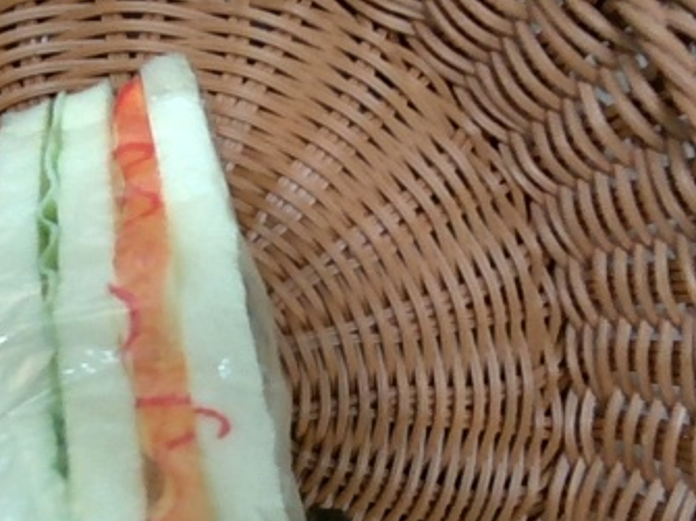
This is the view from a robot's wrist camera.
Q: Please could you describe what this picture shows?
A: A close view shows white bread with green and orange fillings in clear plastic wrap at the left, against a brown woven surface.
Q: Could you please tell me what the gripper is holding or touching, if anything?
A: Nothing that can be seen
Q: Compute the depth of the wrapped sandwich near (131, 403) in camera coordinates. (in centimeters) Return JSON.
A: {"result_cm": 12.6}
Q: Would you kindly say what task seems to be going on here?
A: Perhaps picking up or placing packaged food
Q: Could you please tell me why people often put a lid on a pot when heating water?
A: A lid keeps heat and steam in, so the water boils sooner.
